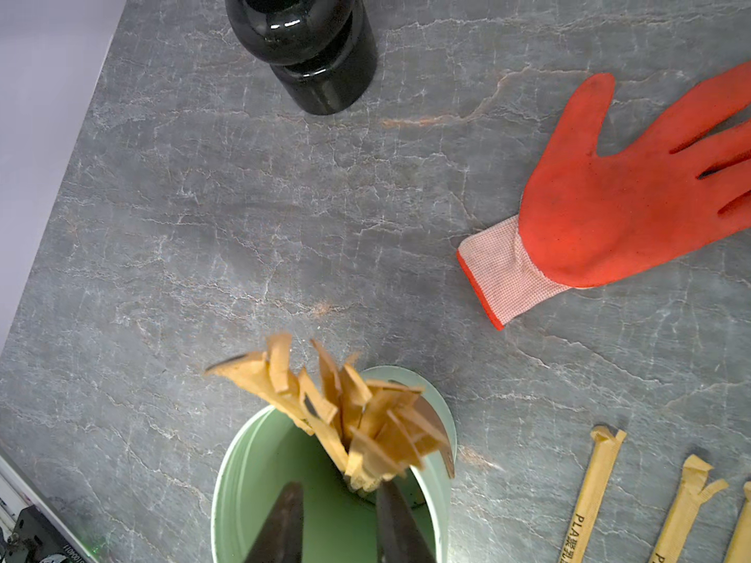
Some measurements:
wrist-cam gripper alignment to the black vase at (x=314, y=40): left 0.018m, up 0.133m
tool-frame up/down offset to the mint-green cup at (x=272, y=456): down 0.073m
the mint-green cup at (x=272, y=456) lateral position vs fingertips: left 0.037m
